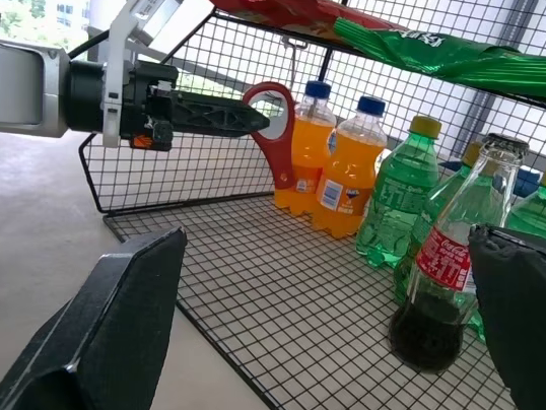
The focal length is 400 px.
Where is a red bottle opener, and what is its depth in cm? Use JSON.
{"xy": [274, 143], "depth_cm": 34.0}
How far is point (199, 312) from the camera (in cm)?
28.8
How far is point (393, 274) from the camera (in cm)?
40.2
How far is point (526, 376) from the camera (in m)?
0.075
